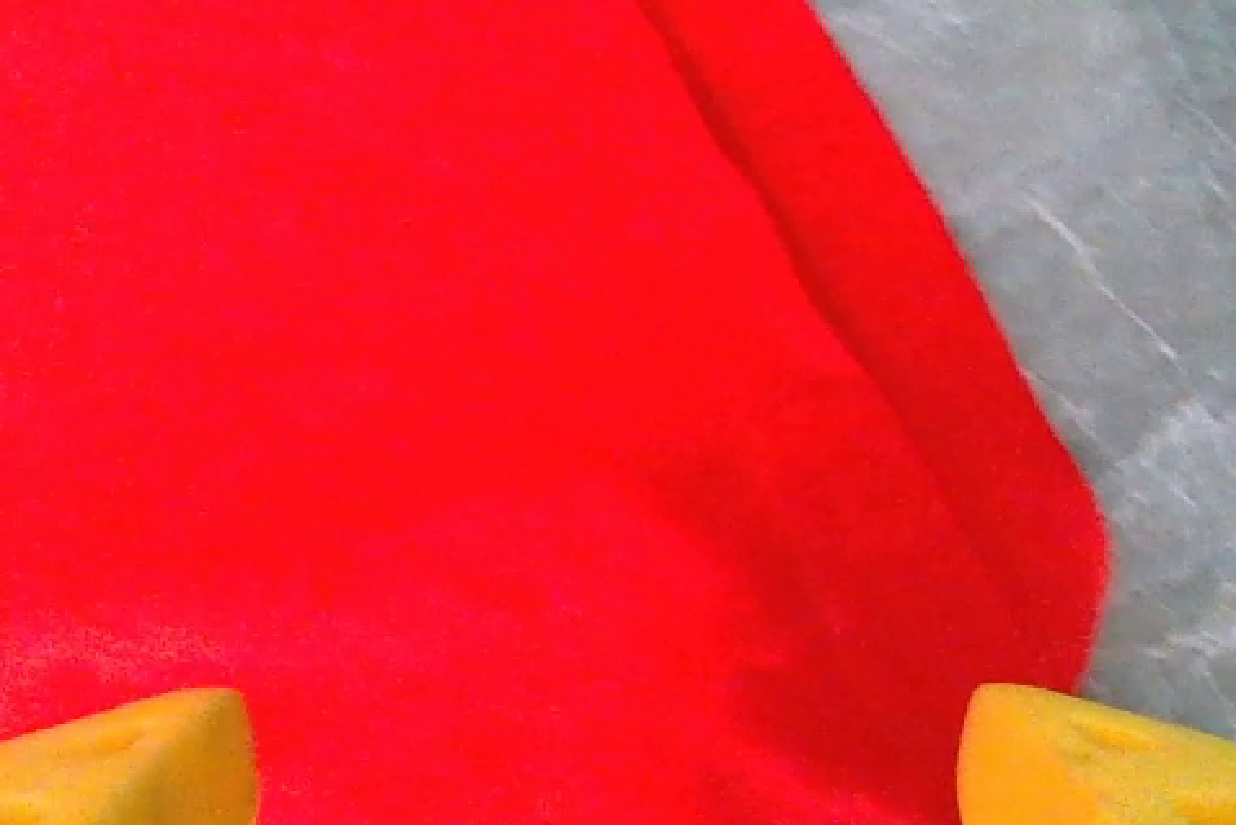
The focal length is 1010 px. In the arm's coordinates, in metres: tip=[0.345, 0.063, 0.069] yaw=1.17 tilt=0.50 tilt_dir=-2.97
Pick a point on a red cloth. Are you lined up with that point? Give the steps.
Red cloth: pixel (360, 272)
Spot straight below the gripper: (709, 588)
Offset right in the picture ≈ -0.053 m
Offset up in the picture ≈ 0.045 m
Picture right, in the arm's axes = (cos(yaw), sin(yaw)) = (cos(1.17), sin(1.17)) = (0.390, 0.921)
Picture up, in the arm's axes = (-sin(yaw), cos(yaw)) = (-0.921, 0.390)
Move = offset right × picture right + offset up × picture up = -0.053 × (0.390, 0.921) + 0.045 × (-0.921, 0.390) = (-0.062, -0.031) m
New position = tip + move = (0.345, 0.063) + (-0.062, -0.031) = (0.283, 0.032) m
Distance to move = √((-0.062)² + (-0.031)²) = 0.069 m
Lined up (within 0.02 m)? 0.069 ≥ 0.02, so no
